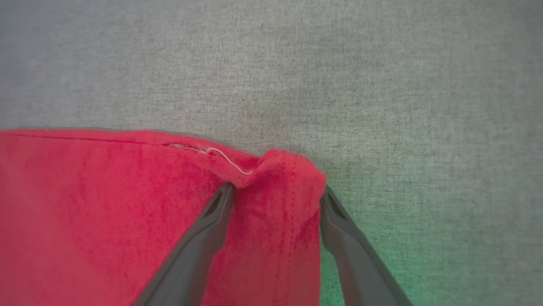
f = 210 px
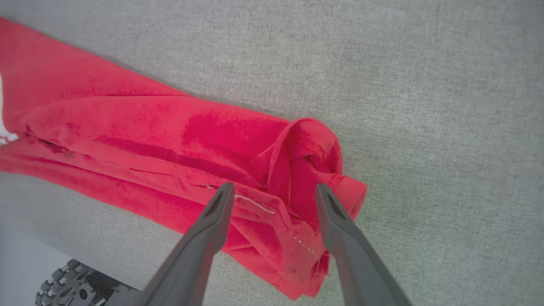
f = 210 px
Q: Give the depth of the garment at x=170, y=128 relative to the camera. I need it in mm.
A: 154
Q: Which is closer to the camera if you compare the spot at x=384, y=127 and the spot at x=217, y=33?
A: spot at x=384, y=127
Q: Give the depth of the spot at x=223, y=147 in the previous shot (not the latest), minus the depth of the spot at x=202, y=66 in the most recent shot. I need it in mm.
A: -62
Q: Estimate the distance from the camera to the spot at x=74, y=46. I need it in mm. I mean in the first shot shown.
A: 132
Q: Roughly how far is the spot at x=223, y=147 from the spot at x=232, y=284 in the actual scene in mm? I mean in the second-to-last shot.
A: 62
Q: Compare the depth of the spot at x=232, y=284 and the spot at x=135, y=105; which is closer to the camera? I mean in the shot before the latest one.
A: spot at x=232, y=284
